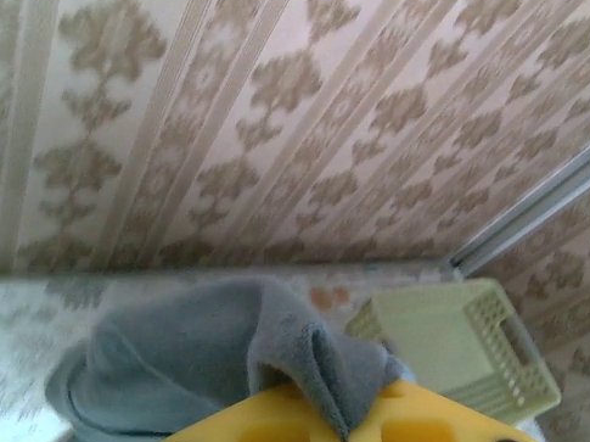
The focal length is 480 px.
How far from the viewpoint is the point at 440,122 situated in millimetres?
530

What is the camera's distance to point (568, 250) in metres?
0.76

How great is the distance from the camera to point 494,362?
0.76m

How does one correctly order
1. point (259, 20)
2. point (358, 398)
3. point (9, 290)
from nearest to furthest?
point (358, 398), point (259, 20), point (9, 290)

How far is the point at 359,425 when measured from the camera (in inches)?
2.71

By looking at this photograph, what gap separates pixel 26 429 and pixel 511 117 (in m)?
0.61

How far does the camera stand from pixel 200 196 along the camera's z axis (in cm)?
51.3

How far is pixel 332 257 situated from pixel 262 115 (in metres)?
0.35

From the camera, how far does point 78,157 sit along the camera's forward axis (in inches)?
16.38

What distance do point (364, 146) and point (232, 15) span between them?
0.23 metres

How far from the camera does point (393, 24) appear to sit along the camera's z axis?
392 mm

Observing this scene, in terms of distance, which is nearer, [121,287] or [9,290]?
[9,290]

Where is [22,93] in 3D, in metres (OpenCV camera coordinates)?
(-0.193, -0.091, 0.350)

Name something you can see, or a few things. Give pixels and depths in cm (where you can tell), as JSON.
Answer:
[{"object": "pale green perforated plastic basket", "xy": [465, 343], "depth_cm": 76.5}, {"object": "t-shirt", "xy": [185, 350]}]

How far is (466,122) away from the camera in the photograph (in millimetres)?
545

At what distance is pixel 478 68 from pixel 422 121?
0.262 feet

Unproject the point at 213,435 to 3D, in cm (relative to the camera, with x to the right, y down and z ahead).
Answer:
(-1.1, 3.0, 6.8)

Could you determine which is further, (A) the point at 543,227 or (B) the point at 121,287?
(A) the point at 543,227
